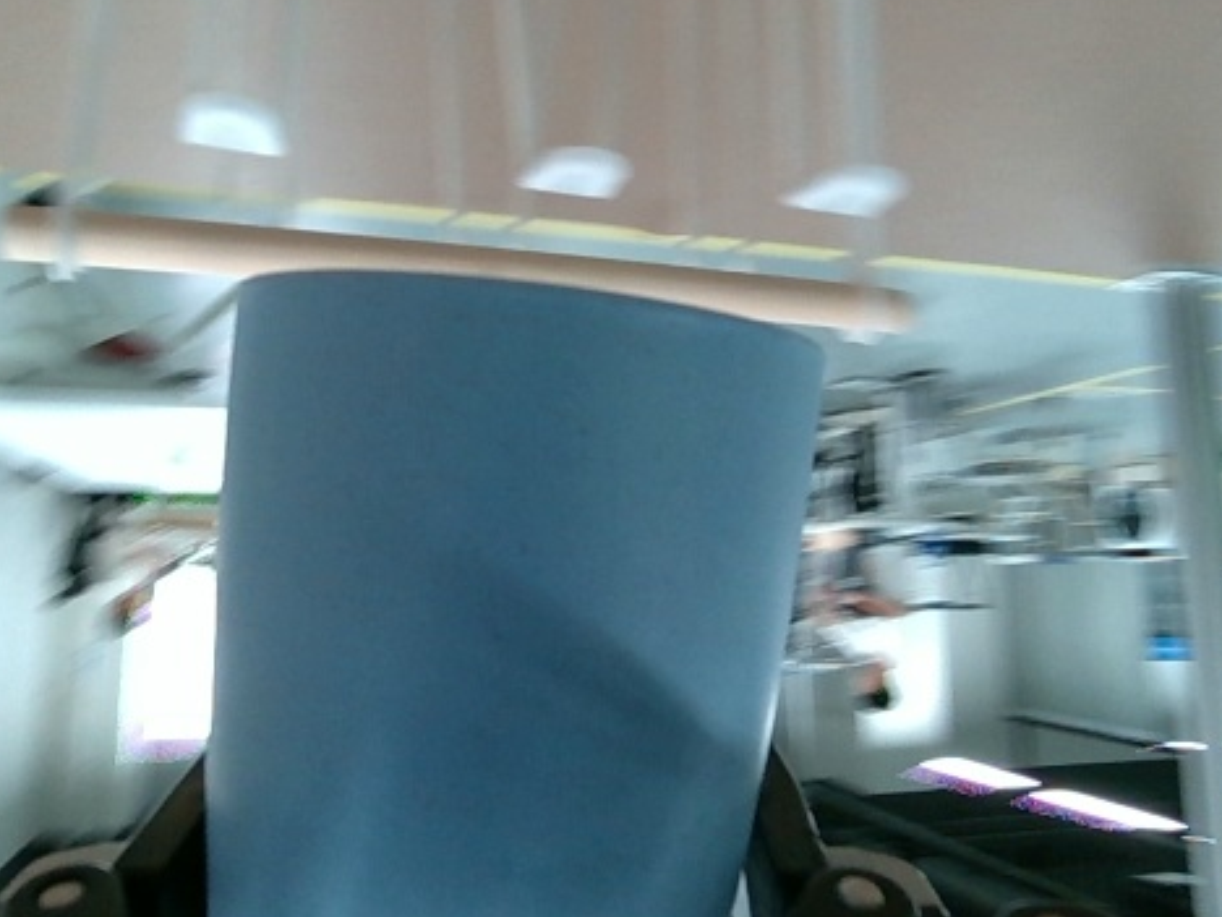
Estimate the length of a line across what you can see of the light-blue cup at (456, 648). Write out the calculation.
Actual size ≈ 6.2 cm
Edges: (220, 630), (778, 673)
Size in the image = √((778 − 220)² + (673 − 630)²) = 560 px
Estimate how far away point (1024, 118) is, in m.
0.557
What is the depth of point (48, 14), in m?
0.452
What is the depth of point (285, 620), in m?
0.104
